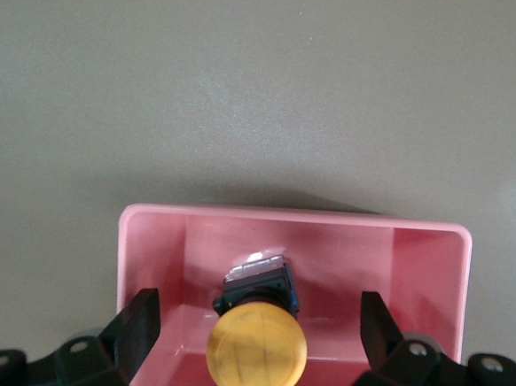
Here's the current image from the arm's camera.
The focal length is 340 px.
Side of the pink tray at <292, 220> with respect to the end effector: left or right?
right
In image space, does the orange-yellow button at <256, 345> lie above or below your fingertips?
below
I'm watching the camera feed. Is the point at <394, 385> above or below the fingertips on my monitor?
below
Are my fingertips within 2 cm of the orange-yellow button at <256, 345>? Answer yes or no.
no
